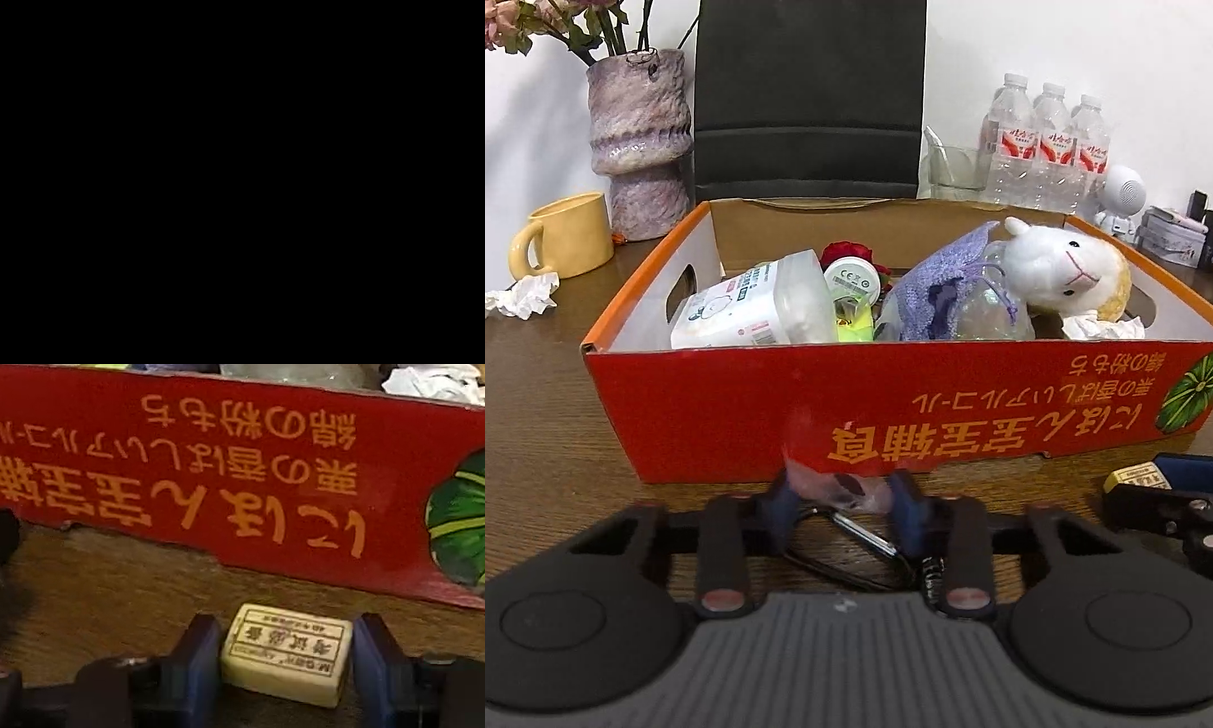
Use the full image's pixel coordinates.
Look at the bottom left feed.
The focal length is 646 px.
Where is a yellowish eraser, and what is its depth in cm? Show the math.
Pixel: (286, 655)
Endpoints: (278, 698), (293, 611)
Size in pixels = sqrt((293 - 278)^2 + (698 - 611)^2) = 88 px
Physical size: about 2.2 cm
Depth = focal length * physical size / size in pixels = 646 * 2.2 / 88 = 16.2 cm
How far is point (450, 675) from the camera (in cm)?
9.2
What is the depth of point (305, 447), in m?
0.16
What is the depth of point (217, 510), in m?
0.19
